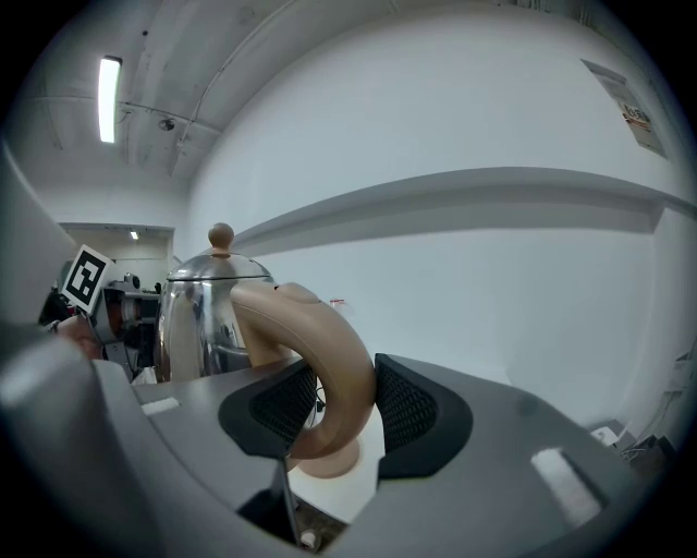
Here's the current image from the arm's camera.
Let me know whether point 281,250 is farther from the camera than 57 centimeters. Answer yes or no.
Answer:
Yes
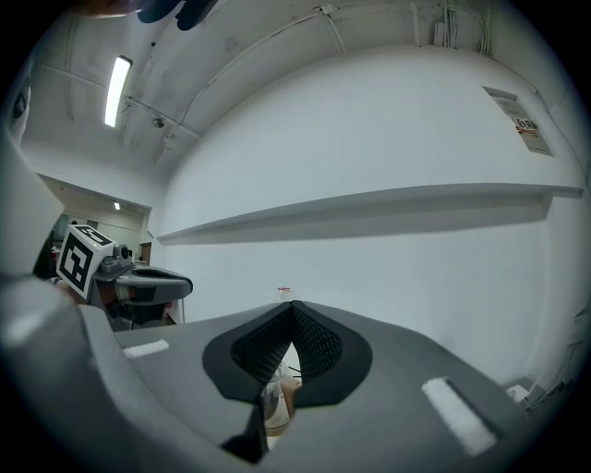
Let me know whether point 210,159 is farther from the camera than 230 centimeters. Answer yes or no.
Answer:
No
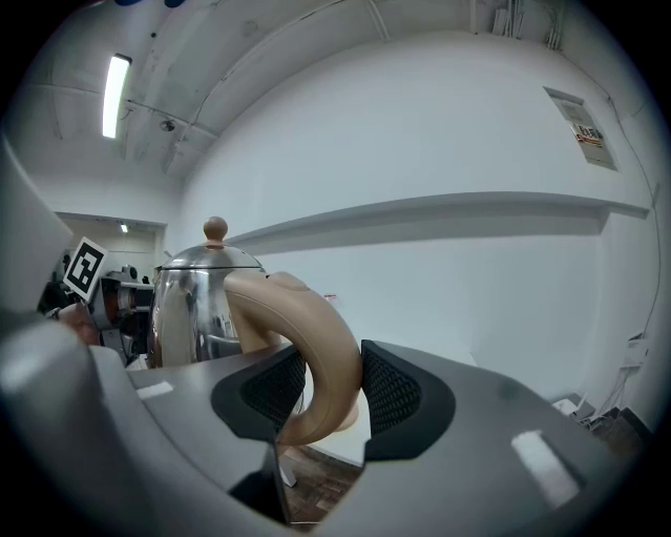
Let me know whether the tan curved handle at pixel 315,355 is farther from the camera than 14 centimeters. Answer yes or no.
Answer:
No
